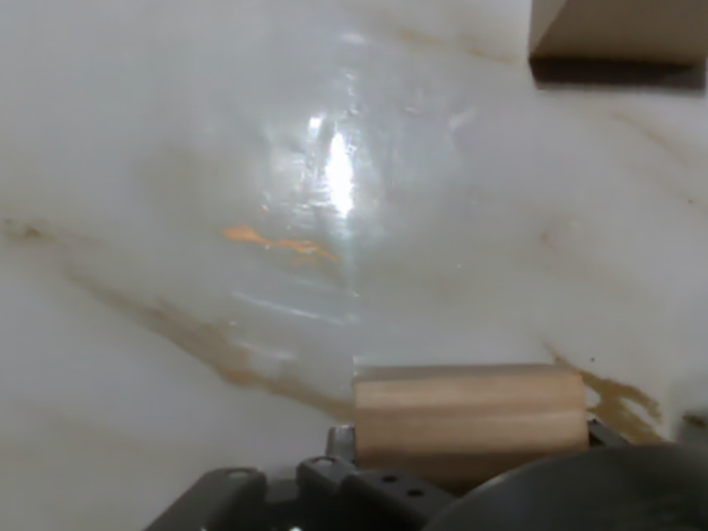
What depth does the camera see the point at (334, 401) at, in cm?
25.6
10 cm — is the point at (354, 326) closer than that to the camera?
no
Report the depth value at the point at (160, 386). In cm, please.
25.6
